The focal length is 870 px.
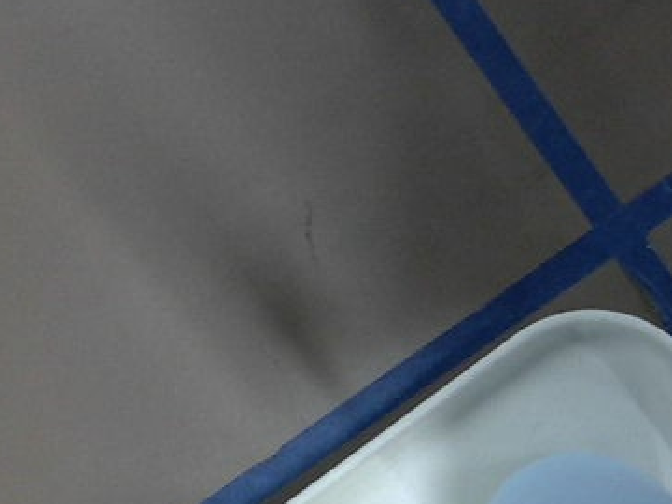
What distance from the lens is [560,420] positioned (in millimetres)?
235

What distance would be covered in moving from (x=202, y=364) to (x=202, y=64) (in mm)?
83

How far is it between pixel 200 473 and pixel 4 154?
104mm

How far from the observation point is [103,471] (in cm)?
25.6

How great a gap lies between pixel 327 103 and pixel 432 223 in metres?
0.043

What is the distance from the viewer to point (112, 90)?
24.8cm

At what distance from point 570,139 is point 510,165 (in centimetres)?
1.8

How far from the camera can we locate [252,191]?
24.5 centimetres

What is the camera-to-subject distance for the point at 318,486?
0.781ft

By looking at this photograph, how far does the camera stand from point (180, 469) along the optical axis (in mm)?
253

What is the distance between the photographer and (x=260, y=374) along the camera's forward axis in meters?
0.248

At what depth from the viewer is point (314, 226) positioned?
0.800ft

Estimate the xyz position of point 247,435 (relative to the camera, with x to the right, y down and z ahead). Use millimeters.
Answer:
(-25, 53, 250)

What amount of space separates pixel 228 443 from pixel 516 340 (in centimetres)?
8.8

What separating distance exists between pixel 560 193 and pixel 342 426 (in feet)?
0.296

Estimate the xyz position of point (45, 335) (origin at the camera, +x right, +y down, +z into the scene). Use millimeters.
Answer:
(-81, 24, 255)

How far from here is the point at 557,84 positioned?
0.233 meters

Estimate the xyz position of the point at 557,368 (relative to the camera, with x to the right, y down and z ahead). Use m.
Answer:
(0.061, 0.032, 0.234)
